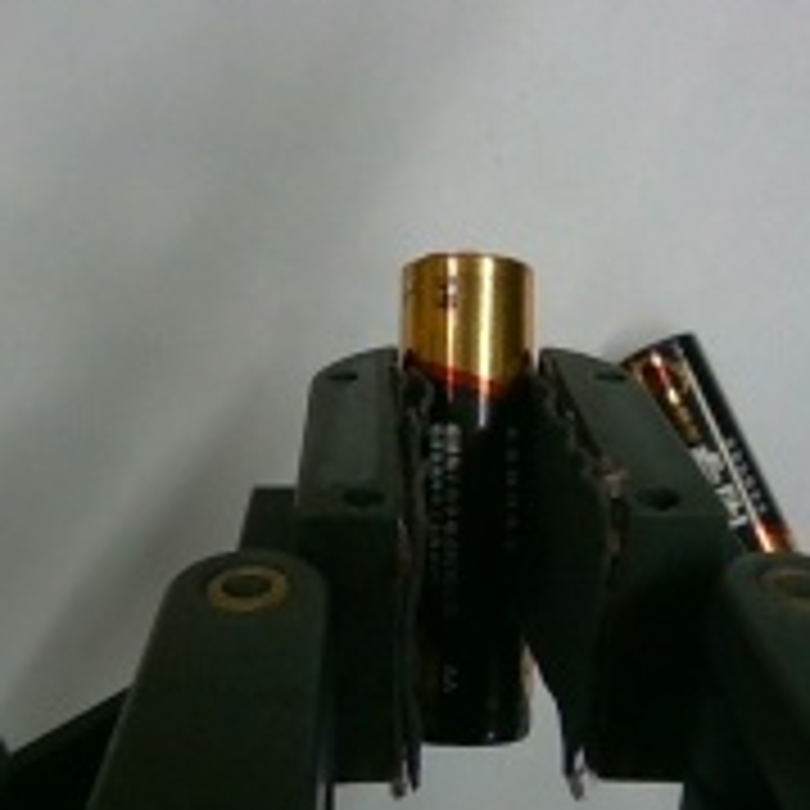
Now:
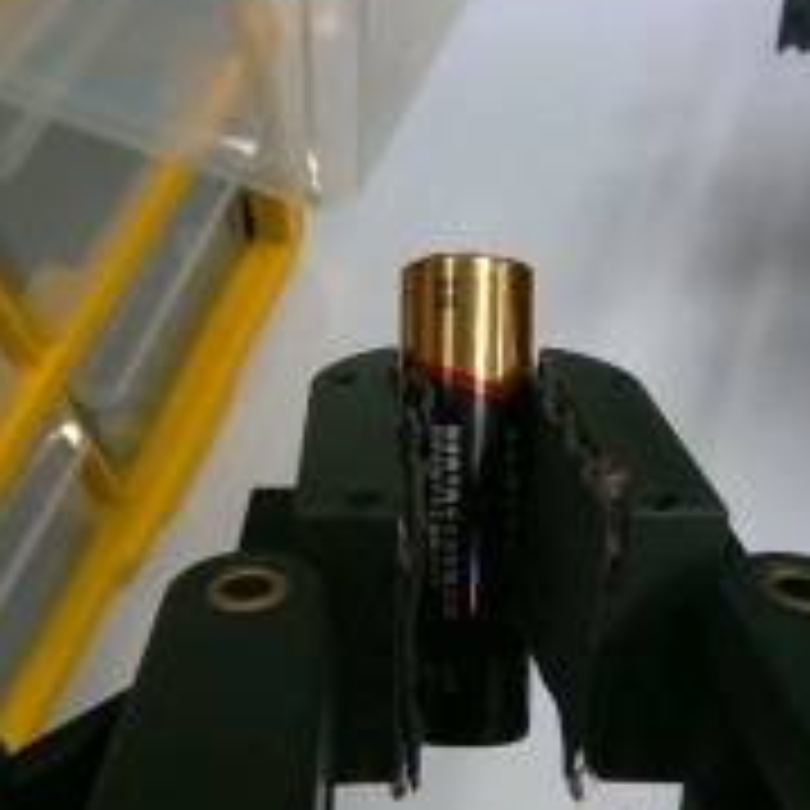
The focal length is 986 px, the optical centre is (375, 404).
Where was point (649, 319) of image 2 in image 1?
out of view
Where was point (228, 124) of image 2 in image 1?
out of view
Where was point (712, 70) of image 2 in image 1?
out of view
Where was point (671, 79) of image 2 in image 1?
out of view
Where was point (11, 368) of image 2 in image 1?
out of view
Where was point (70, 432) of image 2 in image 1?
out of view
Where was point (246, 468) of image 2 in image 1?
out of view
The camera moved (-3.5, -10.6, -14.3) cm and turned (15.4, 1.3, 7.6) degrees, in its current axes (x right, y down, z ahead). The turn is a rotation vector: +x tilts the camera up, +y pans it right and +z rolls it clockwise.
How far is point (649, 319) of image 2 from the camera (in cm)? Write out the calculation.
Match in image 1: out of view, so can't triangulate
Depth ≈ 40.2 cm
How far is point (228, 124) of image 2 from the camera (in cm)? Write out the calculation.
Match in image 1: out of view, so can't triangulate
Depth ≈ 14.8 cm
